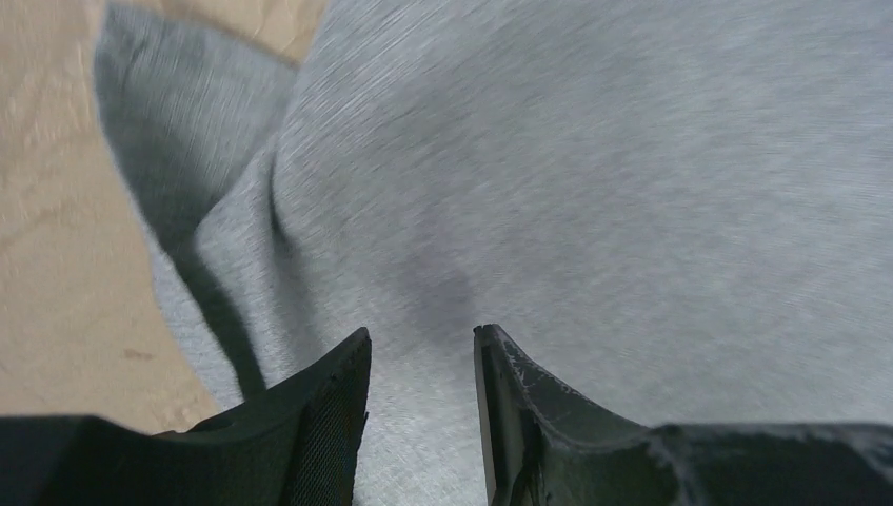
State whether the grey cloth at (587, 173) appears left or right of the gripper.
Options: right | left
right
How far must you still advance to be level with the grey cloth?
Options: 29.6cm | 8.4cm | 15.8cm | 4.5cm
4.5cm
